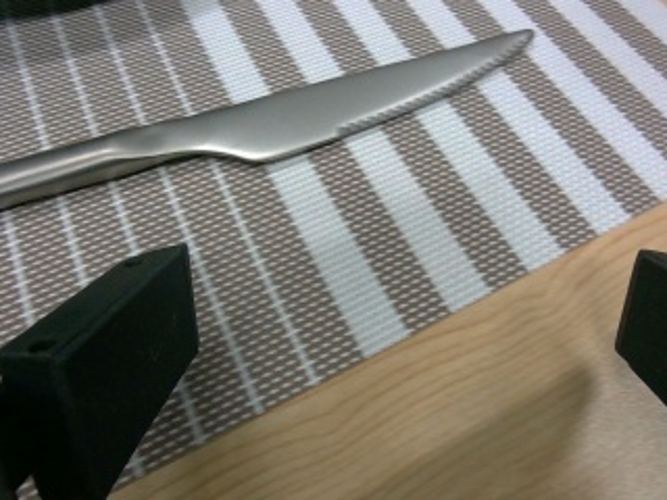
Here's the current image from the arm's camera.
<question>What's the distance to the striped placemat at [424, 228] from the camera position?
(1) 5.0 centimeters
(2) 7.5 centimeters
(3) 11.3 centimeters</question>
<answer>3</answer>
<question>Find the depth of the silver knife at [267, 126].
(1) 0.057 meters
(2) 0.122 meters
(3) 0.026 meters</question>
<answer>2</answer>
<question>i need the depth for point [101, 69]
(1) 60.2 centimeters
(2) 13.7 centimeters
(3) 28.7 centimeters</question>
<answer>2</answer>
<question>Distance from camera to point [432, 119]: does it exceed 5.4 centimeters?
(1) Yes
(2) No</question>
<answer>1</answer>
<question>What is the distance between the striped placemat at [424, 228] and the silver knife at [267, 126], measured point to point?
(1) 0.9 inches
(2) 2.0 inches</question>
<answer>2</answer>
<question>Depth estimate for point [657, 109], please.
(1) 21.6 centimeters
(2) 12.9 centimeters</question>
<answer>2</answer>
